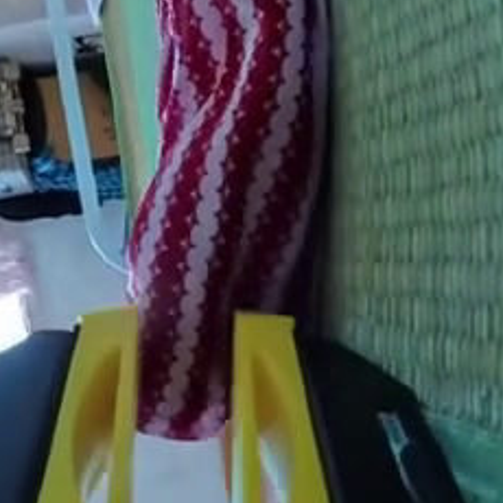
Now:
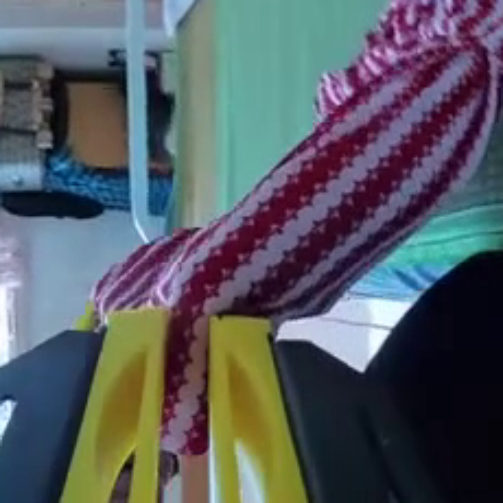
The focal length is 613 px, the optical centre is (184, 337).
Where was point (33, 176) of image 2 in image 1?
[19, 180]
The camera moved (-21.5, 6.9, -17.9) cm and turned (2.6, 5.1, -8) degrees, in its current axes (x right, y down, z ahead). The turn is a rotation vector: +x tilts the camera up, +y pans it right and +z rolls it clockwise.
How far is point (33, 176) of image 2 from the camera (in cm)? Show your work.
In image 1: (19, 180)
Lens distortion: too large to triangulate
Depth by eye ≈ 323.2 cm
